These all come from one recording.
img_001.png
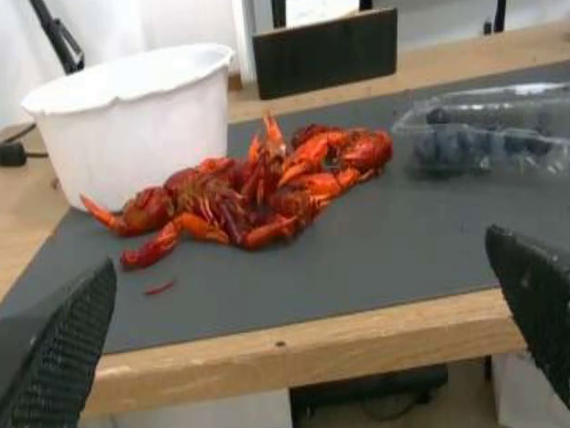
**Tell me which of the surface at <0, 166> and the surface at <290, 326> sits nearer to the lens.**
the surface at <290, 326>

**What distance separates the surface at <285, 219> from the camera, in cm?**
35.8 centimeters

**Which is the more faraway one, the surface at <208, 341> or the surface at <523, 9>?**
the surface at <523, 9>

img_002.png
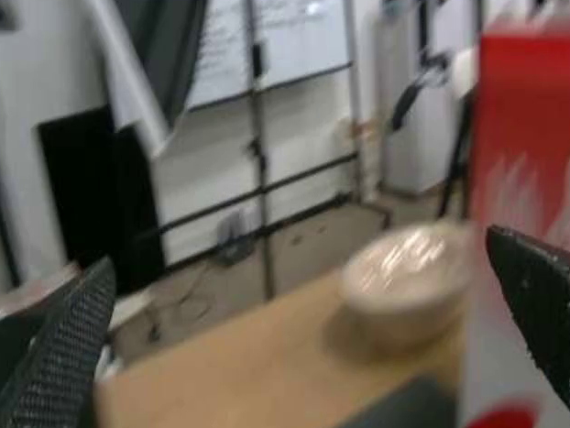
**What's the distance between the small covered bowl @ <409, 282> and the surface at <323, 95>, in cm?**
279.8 centimeters

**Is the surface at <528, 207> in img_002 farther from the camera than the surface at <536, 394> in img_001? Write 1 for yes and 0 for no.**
0

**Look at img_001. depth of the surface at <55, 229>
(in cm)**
44.4 centimeters

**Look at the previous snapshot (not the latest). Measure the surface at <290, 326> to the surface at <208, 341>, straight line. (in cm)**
5.1 centimeters

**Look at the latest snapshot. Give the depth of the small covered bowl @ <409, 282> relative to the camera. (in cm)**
57.1 centimeters

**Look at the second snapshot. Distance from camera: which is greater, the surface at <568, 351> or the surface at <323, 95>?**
the surface at <323, 95>

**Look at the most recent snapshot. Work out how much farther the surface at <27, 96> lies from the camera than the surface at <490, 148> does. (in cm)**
192.1 centimeters

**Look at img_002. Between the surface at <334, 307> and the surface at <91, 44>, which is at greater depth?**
the surface at <91, 44>

